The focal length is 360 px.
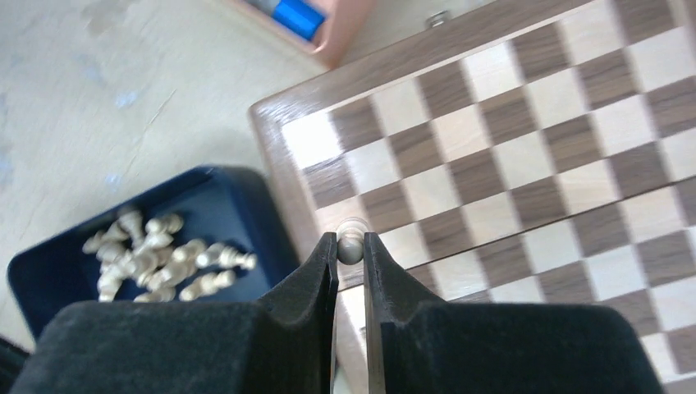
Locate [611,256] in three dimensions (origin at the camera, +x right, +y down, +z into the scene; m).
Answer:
(0.162, 0.034, 0.222)

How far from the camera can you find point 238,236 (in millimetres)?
281

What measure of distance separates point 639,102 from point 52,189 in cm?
44.4

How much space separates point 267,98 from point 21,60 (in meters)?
0.23

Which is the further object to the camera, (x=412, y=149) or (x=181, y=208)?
(x=181, y=208)

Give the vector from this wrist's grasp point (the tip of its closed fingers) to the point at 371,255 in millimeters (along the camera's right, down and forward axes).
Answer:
(7, 1, -38)

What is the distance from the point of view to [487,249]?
232mm

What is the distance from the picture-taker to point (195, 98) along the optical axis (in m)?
0.28

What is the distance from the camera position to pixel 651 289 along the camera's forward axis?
22.1 centimetres

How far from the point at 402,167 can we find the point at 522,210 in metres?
0.08

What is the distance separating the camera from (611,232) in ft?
0.72

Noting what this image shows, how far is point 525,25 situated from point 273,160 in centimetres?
18.4

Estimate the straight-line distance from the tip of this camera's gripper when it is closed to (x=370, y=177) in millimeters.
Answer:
96

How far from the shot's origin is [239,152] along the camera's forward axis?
10.91 inches

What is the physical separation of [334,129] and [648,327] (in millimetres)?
239

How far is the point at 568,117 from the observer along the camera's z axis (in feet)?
0.72

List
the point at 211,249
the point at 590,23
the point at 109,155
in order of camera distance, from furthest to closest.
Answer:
the point at 109,155, the point at 211,249, the point at 590,23

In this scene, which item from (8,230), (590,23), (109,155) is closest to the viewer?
(590,23)

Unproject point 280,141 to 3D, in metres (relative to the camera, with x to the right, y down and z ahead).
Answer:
(-0.051, -0.042, 0.247)

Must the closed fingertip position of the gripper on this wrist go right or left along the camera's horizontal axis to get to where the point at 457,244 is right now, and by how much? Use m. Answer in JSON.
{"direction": "right", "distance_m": 0.069}

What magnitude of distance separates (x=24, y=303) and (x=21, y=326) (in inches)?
4.25

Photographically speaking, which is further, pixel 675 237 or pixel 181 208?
pixel 181 208

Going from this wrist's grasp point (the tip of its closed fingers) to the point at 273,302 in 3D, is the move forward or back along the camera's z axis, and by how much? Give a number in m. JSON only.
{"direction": "back", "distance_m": 0.073}

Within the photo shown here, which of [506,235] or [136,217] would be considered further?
[136,217]

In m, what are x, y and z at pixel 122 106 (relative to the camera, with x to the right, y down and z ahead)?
(-0.189, -0.079, 0.288)

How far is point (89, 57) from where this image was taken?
0.29 m

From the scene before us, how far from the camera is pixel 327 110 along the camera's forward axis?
0.788 ft
